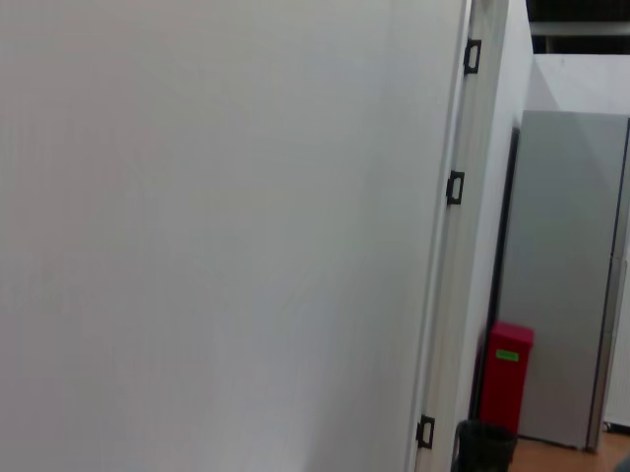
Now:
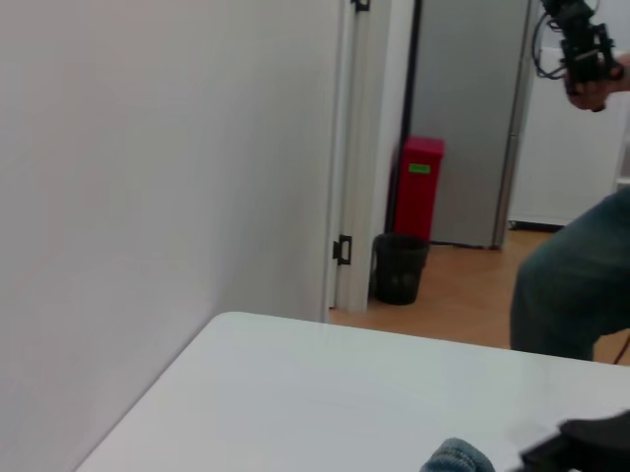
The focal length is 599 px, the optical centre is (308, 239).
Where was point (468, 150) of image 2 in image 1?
[558, 342]
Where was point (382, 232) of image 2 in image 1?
[466, 418]
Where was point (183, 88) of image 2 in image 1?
[309, 270]
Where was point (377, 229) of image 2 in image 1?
[461, 414]
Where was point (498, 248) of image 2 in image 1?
[593, 450]
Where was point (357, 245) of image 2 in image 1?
[440, 429]
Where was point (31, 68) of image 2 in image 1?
[216, 255]
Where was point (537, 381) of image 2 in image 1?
out of view
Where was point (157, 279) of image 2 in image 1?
[267, 435]
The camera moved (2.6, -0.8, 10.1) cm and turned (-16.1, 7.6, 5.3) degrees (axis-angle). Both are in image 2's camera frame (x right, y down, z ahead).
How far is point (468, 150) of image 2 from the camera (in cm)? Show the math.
Match in image 1: (558, 342)
Lens distortion: small
Without the rotation = (558, 342) rotated by (16.1, -7.6, -5.3) degrees = (468, 153)
Disparity in y = 153 - 150 = 3 px, too small to triangulate
Estimated depth ~ 318.7 cm
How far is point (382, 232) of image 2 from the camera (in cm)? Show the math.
Match in image 1: (466, 418)
Lens distortion: small
Without the rotation = (466, 418) rotated by (16.1, -7.6, -5.3) degrees = (386, 232)
Disparity in x = 386 - 382 = 4 px, too small to triangulate
Estimated depth ~ 287.3 cm
